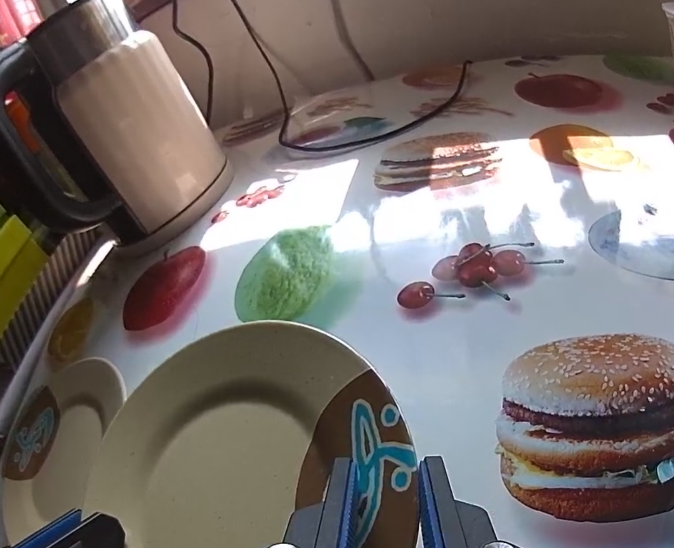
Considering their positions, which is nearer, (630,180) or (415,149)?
(630,180)

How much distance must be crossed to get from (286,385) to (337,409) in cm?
2.5

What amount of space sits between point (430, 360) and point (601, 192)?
0.153 m

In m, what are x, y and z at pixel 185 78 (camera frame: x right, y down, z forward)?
(-0.204, -0.269, 0.515)

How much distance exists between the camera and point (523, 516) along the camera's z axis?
0.126 metres

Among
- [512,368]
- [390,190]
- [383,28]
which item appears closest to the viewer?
[512,368]

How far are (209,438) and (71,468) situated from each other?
14.7 centimetres

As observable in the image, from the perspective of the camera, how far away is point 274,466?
137mm

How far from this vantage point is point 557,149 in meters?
0.268

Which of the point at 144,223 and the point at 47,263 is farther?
the point at 47,263

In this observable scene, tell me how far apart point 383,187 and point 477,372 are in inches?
6.36

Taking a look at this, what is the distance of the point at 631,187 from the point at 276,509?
26.0 cm

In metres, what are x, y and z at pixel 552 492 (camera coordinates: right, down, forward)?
(0.078, 0.077, 0.127)

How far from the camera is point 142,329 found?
11.53 inches

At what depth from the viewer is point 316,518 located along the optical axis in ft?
0.276

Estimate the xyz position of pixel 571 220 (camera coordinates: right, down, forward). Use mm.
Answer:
(129, -35, 217)

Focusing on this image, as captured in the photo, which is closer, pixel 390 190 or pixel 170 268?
pixel 390 190

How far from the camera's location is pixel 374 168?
321 millimetres

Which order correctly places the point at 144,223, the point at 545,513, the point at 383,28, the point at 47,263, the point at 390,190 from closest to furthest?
the point at 545,513, the point at 390,190, the point at 144,223, the point at 47,263, the point at 383,28

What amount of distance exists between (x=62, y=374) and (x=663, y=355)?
37.3cm

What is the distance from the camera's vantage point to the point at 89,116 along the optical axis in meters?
0.285

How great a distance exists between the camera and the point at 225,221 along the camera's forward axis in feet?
1.141

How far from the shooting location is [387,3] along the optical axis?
1.433 ft
